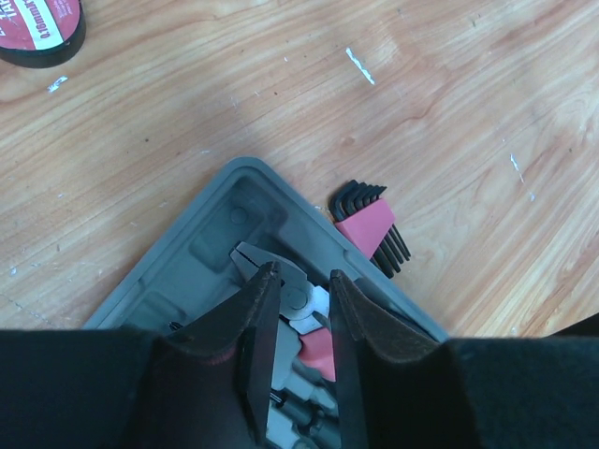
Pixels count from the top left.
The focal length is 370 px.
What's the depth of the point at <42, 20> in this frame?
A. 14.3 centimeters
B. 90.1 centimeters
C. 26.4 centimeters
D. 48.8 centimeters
A
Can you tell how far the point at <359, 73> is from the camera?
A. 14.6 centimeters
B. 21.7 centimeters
B
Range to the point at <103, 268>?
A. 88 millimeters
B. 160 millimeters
B
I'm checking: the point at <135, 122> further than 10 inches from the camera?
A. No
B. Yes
A
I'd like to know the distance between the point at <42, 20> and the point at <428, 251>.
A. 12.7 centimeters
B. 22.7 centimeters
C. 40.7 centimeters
B
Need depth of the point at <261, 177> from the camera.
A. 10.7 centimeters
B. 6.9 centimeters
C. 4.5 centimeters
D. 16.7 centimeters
D
